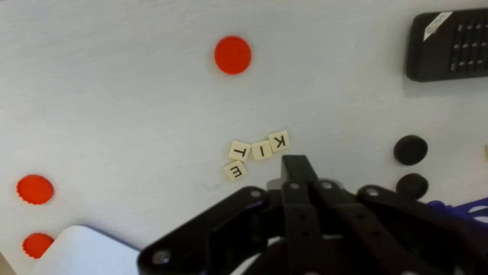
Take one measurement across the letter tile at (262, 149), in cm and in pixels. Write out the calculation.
True size ~ 2.0 cm
Opposite edges: (251, 152), (271, 147)
Size in pixels = sqrt((271 - 251)**2 + (152 - 147)**2) = 21 px
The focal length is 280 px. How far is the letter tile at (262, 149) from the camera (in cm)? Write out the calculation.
Depth = focal length * true size / size in pixels = 280 * 2.0 / 21 = 26.7 cm
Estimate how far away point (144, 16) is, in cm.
23.1
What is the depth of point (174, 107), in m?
0.262
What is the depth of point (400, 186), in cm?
30.6
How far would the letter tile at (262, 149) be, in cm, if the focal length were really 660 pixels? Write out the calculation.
Depth = focal length * true size / size in pixels = 660 * 2.0 / 21 = 62.9 cm
